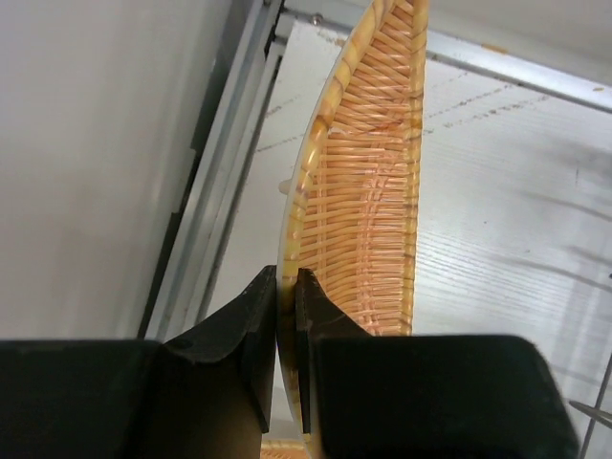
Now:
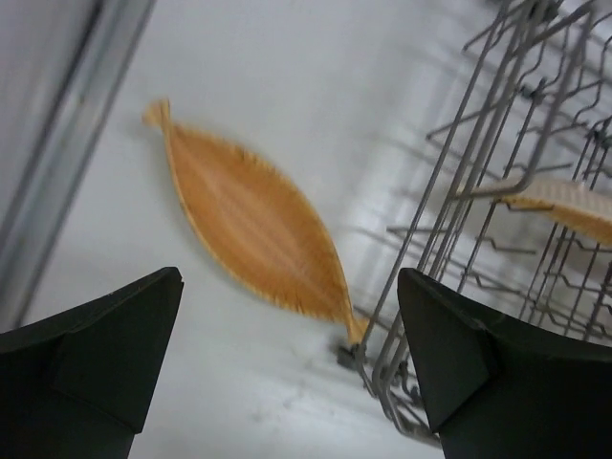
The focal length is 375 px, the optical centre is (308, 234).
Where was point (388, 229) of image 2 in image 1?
out of view
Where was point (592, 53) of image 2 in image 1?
out of view
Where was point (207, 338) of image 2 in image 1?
out of view
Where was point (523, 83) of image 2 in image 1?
out of view
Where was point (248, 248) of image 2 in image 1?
out of view
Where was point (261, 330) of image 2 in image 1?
out of view
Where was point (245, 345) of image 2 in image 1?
out of view
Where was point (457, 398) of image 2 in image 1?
on the gripper
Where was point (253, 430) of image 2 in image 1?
out of view
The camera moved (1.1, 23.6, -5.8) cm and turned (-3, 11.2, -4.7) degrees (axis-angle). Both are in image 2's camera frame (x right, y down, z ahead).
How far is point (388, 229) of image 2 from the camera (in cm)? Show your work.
Same point in image 1: out of view, so can't triangulate
Depth ≈ 43.0 cm
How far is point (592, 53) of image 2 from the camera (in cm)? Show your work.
Same point in image 1: out of view, so can't triangulate
Depth ≈ 45.7 cm
